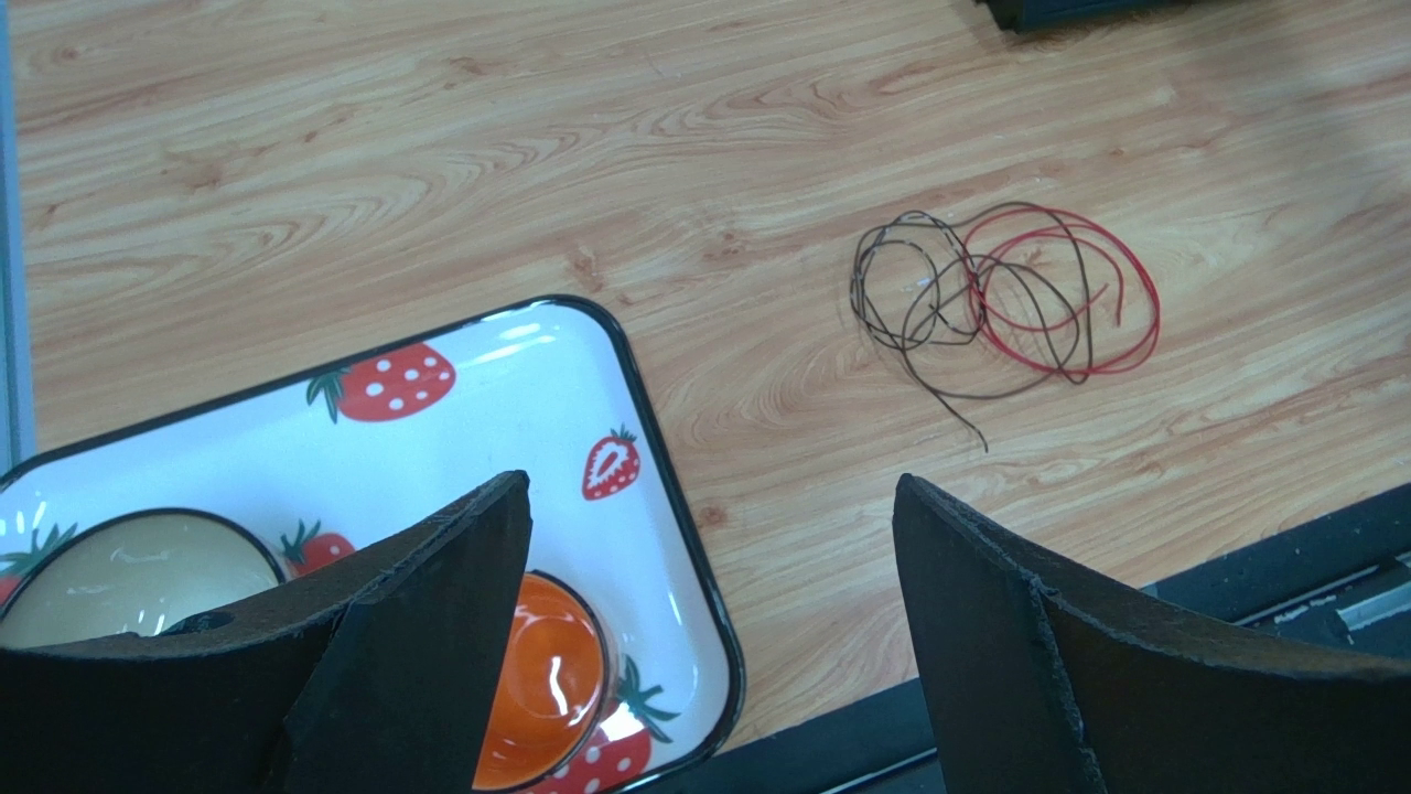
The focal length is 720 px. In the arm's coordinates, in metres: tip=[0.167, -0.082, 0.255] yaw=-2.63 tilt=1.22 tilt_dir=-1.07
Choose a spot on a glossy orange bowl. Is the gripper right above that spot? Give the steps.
Glossy orange bowl: pixel (538, 687)
Where the gripper would land: (703, 594)
Error right in the picture ≈ -0.067 m
Error up in the picture ≈ -0.044 m
Picture right, in the arm's axes = (cos(yaw), sin(yaw)) = (cos(-2.63), sin(-2.63)) = (-0.872, -0.490)
Picture up, in the arm's axes = (-sin(yaw), cos(yaw)) = (0.490, -0.872)
Move = error right × picture right + error up × picture up = -0.067 × (-0.872, -0.490) + (-0.044) × (0.490, -0.872) = (0.037, 0.071) m
Goal = tip + move = (0.167, -0.082) + (0.037, 0.071) = (0.204, -0.011) m
Length of the move = √(0.037² + 0.071²) = 0.080 m
Lined up (within 0.02 m)? 0.080 ≥ 0.02, so no
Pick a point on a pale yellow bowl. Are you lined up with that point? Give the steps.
Pale yellow bowl: pixel (133, 570)
Where the gripper would land: (703, 594)
Error right in the picture ≈ -0.258 m
Error up in the picture ≈ 0.002 m
Picture right, in the arm's axes = (cos(yaw), sin(yaw)) = (cos(-2.63), sin(-2.63)) = (-0.872, -0.490)
Picture up, in the arm's axes = (-sin(yaw), cos(yaw)) = (0.490, -0.872)
Move = error right × picture right + error up × picture up = -0.258 × (-0.872, -0.490) + 0.002 × (0.490, -0.872) = (0.226, 0.125) m
Goal = tip + move = (0.167, -0.082) + (0.226, 0.125) = (0.393, 0.043) m
Length of the move = √(0.226² + 0.125²) = 0.258 m
Lined up (within 0.02 m)? 0.258 ≥ 0.02, so no
